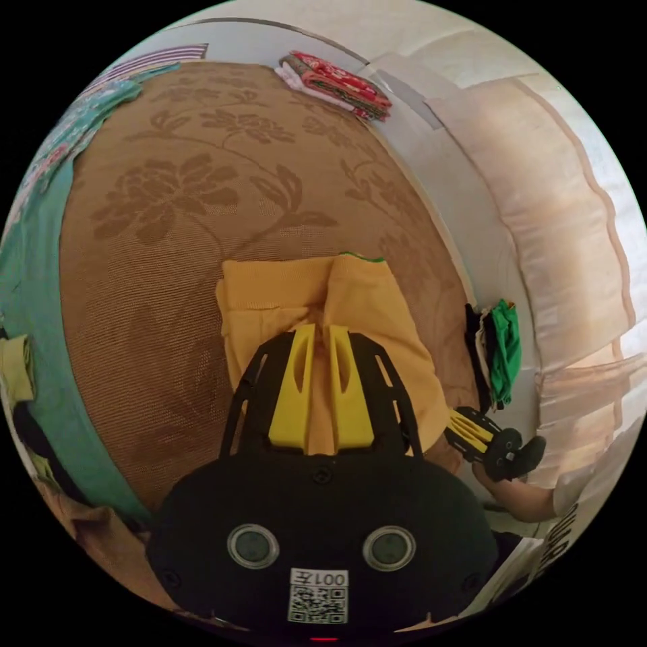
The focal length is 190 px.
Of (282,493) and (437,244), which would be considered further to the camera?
(437,244)

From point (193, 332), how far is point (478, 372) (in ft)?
2.48

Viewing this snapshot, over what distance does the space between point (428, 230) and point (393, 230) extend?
0.814ft

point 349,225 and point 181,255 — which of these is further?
point 349,225

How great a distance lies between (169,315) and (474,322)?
75.8cm

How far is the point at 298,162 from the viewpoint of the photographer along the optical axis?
0.28m

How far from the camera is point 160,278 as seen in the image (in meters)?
0.14

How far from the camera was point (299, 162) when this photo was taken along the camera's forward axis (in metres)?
0.28

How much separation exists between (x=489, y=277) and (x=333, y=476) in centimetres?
91.1

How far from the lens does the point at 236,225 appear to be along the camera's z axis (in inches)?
7.76

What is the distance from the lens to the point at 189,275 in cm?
16.1

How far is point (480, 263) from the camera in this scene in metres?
0.60

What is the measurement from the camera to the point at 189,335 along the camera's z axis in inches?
6.01

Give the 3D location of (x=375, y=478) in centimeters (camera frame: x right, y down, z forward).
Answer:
(1.5, 4.4, 4.5)

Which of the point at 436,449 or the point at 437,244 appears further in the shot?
the point at 437,244

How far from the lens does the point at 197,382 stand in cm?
14.9

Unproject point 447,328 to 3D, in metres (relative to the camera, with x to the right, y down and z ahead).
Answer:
(0.315, -0.004, 0.434)

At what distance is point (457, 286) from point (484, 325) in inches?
6.70

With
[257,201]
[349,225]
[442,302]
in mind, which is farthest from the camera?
[442,302]

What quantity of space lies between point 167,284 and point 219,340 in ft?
0.26

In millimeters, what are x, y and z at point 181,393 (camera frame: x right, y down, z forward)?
(-131, 58, 138)

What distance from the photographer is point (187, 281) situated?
6.28 inches

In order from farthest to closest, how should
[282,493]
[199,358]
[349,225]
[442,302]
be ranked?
[442,302]
[349,225]
[199,358]
[282,493]
